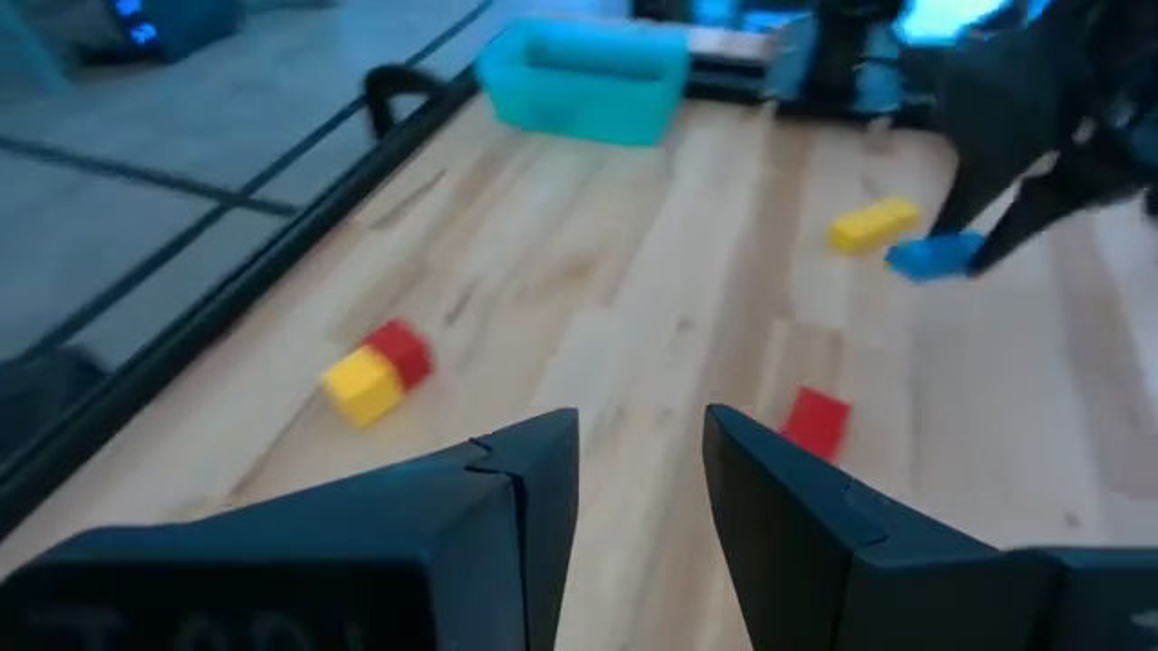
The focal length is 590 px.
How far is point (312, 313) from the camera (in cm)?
42.0
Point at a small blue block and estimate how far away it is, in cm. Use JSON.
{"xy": [930, 259], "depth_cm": 33.1}
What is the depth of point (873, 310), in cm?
40.6
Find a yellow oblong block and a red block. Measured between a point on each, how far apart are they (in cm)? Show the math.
Yellow oblong block: pixel (865, 228), depth ≈ 44.5 cm
Red block: pixel (818, 418), depth ≈ 32.9 cm
Difference in the image plane ≈ 15.2 cm
Depth difference = 44.5 - 32.9 = 11.6 cm
Distance = √(difference in the image plane² + depth difference²) = √(15.2² + 11.6²) = 19.1 cm
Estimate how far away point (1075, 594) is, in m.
0.035
